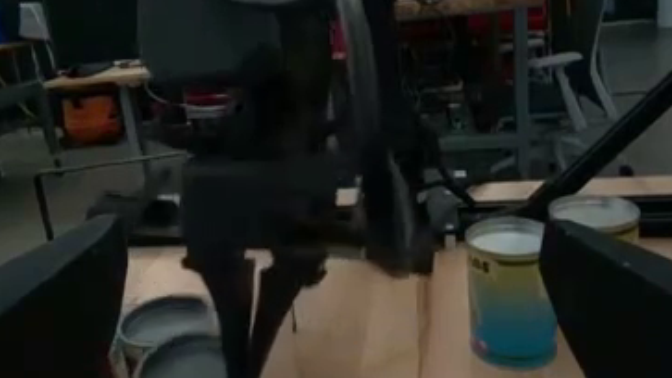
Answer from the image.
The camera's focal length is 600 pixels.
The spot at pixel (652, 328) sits 8.5 cm from the camera.
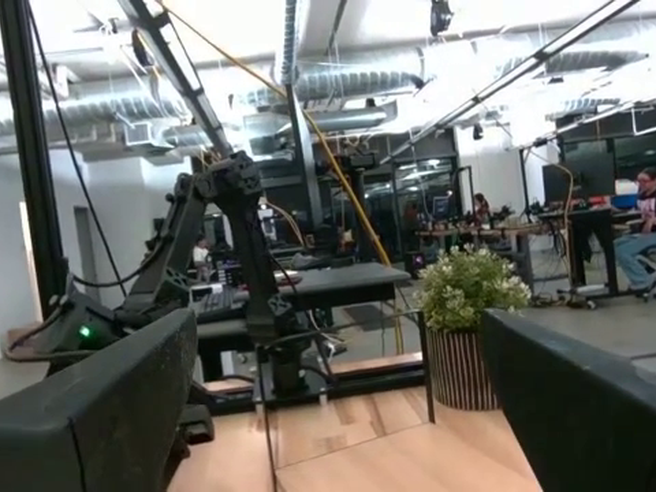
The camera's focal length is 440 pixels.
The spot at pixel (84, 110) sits 406.0 cm from the camera.
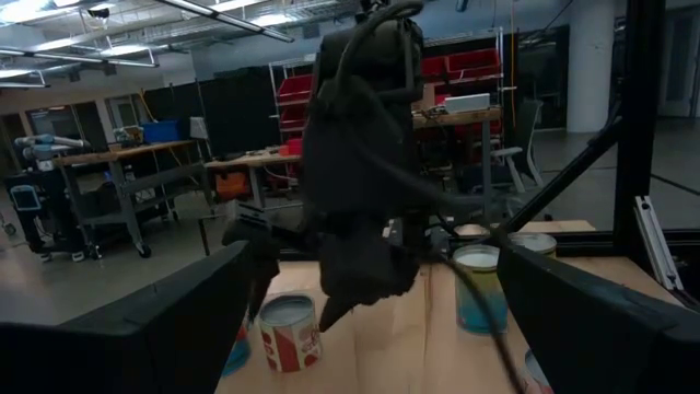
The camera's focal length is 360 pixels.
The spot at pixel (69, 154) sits 323.7 cm from the camera.
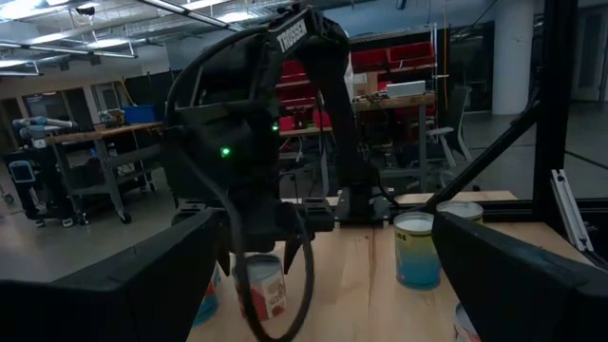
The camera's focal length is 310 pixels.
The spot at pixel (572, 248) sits 51.8 cm from the camera.
